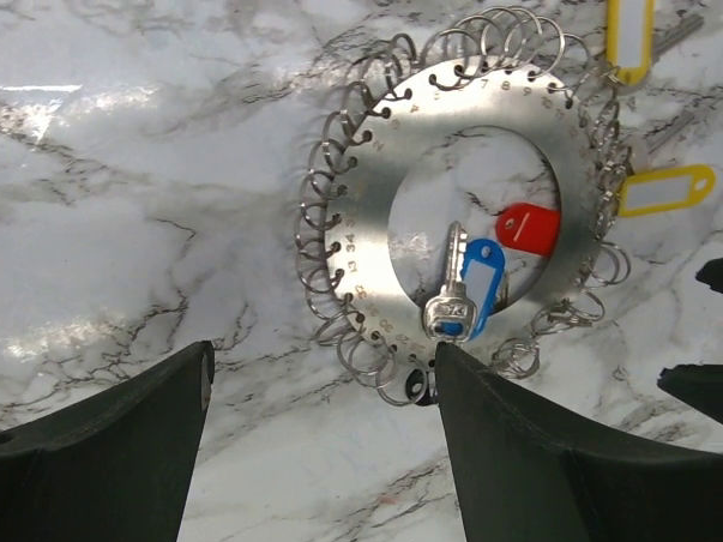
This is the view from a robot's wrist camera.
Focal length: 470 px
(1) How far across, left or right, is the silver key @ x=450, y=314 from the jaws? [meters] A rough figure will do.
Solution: right: 0.06
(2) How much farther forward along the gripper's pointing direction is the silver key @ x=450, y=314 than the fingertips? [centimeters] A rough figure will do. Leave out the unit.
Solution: 5
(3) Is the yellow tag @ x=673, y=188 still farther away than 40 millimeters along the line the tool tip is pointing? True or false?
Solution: true
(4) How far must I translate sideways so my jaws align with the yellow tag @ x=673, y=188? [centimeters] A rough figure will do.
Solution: right: 17
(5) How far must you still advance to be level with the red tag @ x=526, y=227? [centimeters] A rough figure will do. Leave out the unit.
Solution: 8
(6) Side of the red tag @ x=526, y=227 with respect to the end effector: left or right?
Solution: right
